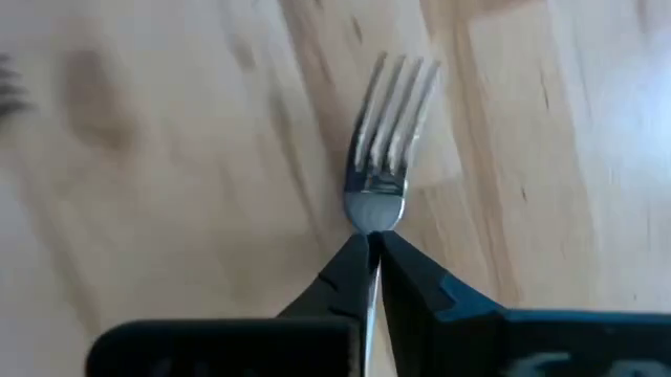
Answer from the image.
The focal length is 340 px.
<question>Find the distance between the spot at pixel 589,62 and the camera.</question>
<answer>0.12 m</answer>
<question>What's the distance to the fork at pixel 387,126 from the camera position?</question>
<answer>0.12 m</answer>
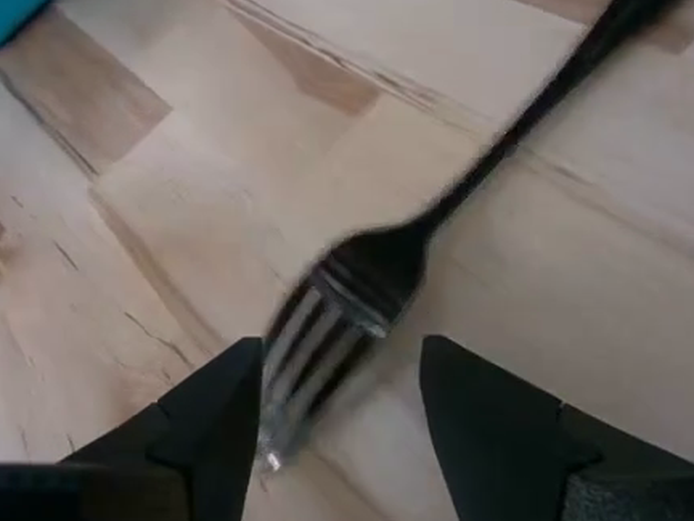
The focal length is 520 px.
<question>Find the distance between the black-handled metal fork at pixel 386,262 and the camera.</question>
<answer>0.11 m</answer>
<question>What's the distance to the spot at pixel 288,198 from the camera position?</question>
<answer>0.14 m</answer>
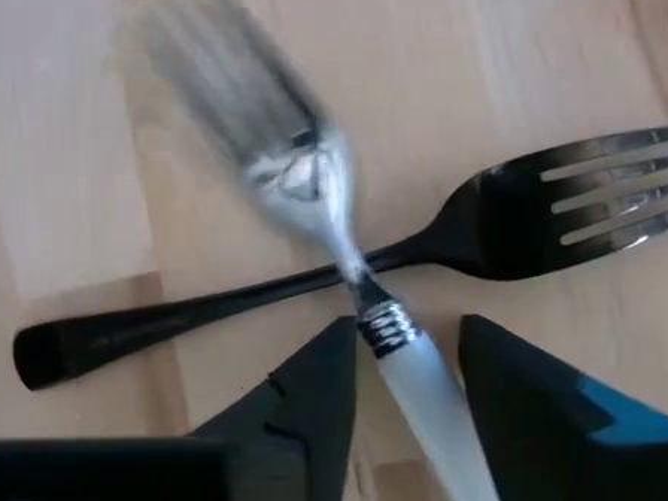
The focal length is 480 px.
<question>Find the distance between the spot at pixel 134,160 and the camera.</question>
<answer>0.12 m</answer>
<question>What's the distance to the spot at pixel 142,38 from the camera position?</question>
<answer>0.12 m</answer>
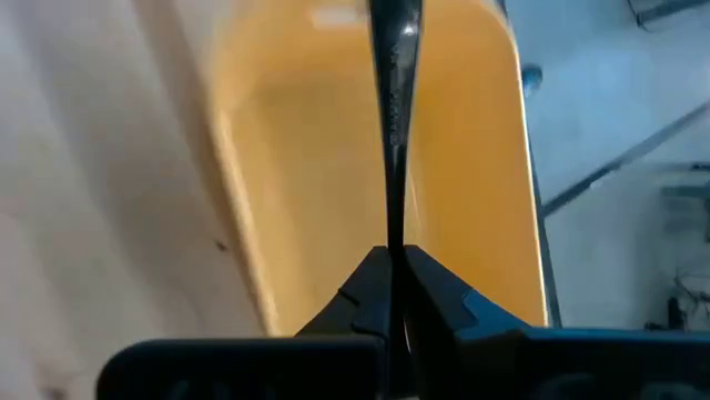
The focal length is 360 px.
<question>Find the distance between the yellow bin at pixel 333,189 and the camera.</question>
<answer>0.21 m</answer>
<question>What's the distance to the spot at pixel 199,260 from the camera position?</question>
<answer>0.18 m</answer>
